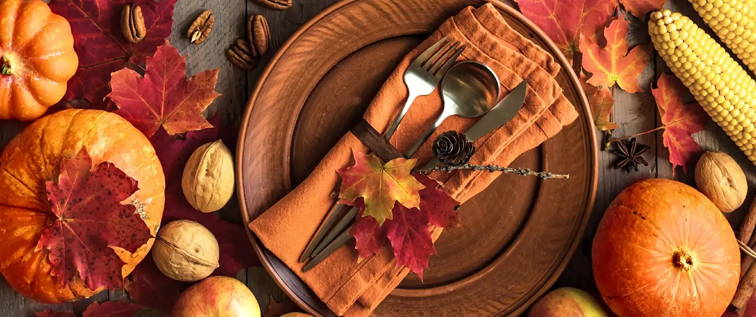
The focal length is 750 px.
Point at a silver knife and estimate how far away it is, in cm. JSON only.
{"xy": [472, 135], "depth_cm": 53.7}
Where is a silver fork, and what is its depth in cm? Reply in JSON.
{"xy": [415, 86], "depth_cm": 54.7}
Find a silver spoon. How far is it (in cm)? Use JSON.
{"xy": [458, 101], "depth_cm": 54.4}
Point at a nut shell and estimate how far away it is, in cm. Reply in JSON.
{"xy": [209, 177], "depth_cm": 55.1}
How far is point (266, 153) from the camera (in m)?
0.561
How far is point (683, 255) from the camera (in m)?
0.540
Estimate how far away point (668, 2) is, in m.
0.613
